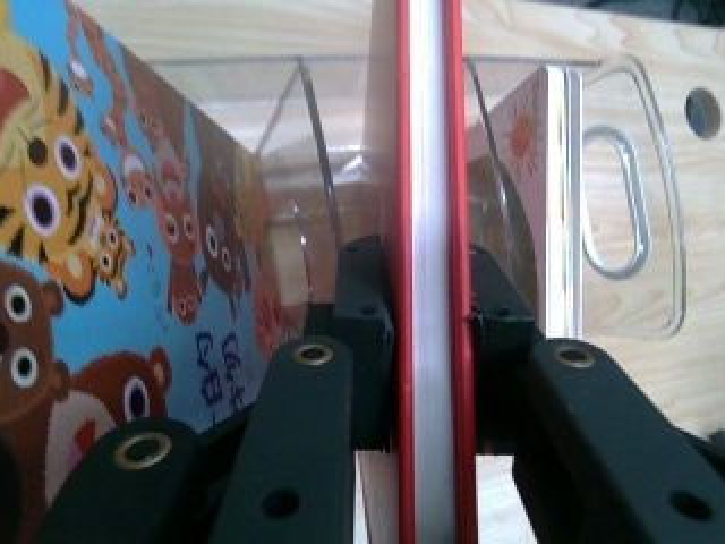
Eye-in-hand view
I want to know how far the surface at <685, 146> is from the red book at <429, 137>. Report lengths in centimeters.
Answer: 47.3
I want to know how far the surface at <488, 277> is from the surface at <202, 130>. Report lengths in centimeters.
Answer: 14.2
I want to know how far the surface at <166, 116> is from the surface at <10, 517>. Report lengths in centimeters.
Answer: 11.8
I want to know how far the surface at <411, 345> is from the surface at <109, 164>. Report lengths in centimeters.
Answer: 8.3
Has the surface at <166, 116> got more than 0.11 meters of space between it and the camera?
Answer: Yep
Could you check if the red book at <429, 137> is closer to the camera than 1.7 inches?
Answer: Nope
